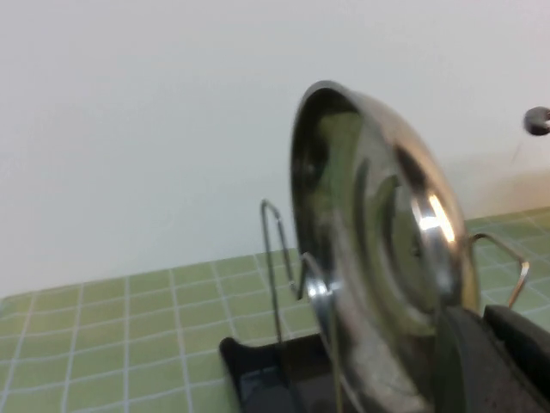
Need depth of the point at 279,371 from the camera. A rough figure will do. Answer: 45 centimeters
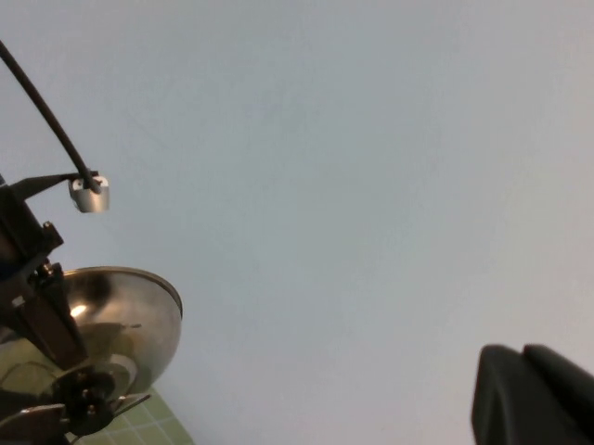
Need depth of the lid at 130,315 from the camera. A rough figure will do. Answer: 51 centimeters
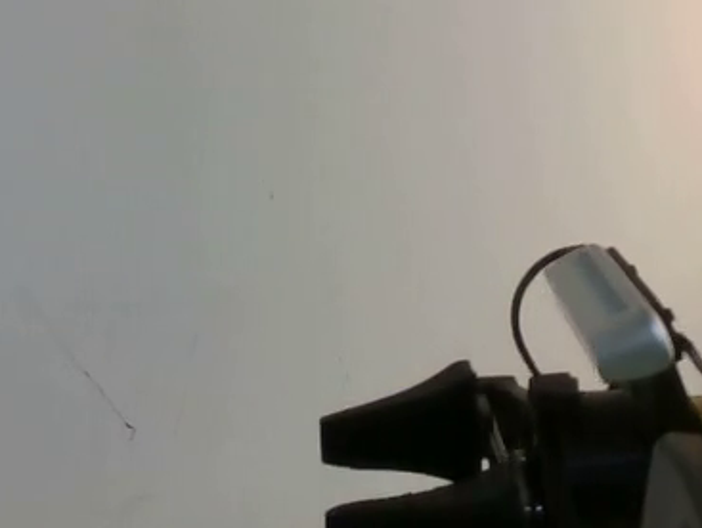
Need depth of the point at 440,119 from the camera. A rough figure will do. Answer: 85 centimeters
